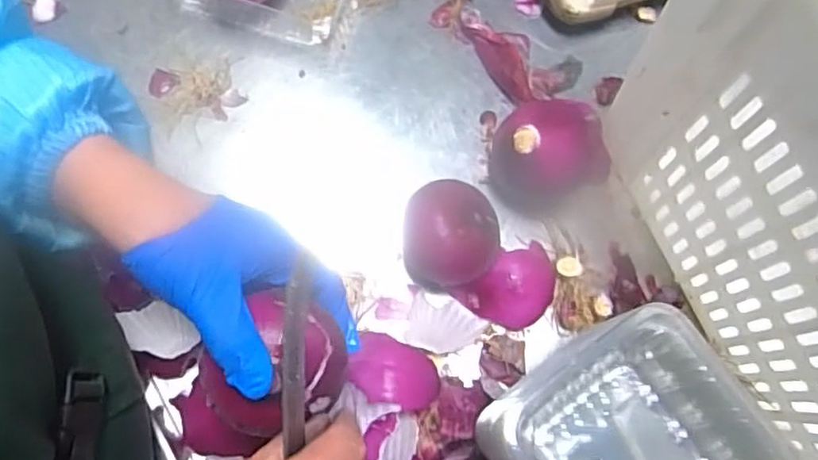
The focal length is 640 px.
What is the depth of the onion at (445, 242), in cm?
48.2
